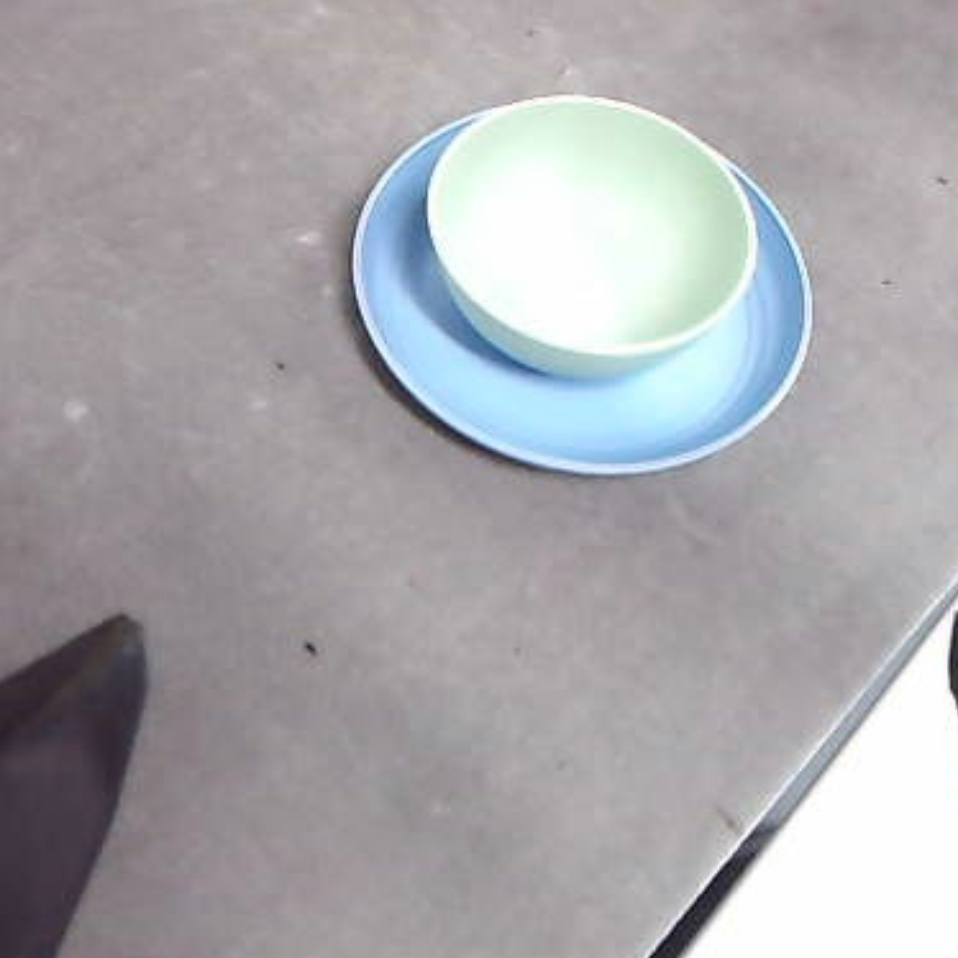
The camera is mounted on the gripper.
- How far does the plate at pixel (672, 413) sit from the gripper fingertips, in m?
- 0.365 m
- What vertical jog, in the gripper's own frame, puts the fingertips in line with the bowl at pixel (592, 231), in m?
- 0.061 m down
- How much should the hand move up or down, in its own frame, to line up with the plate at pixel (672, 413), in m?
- 0.119 m down
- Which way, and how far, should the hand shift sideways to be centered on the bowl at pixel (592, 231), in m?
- 0.018 m to the right
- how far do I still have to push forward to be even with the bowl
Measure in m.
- 0.420 m
